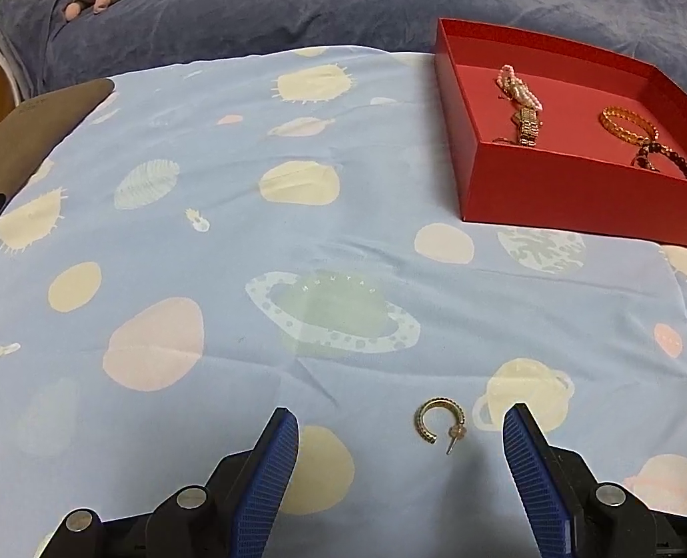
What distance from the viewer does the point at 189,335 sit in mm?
165

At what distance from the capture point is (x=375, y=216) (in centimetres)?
21.0

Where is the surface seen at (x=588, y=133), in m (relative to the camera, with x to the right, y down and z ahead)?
(0.194, -0.125, 0.279)

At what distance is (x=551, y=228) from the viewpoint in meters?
0.205

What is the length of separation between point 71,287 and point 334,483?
0.168 meters

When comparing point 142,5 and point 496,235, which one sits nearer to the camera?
point 496,235

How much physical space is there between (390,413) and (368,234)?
9.2 centimetres

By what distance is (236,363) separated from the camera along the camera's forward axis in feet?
0.513

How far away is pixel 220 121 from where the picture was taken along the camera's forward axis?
0.924 feet

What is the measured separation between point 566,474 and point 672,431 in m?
0.105

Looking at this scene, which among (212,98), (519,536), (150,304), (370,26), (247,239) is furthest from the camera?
(370,26)

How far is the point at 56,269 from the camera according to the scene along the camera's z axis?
0.196 meters

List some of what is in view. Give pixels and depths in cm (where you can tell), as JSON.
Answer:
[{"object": "amber bead bracelet", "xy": [628, 122]}, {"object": "dark bead bracelet", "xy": [668, 162]}, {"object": "blue planet-print cloth", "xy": [201, 265], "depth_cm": 19.0}, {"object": "small gold hoop earring", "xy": [434, 422]}, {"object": "red tray", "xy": [614, 205], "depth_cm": 18.4}]

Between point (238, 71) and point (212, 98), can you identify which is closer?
point (212, 98)

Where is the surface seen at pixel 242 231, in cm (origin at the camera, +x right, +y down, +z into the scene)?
(-5.1, -2.4, 20.4)

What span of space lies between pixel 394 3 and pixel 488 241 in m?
0.690

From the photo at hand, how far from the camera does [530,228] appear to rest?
8.08 inches

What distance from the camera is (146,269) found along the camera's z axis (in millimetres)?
191
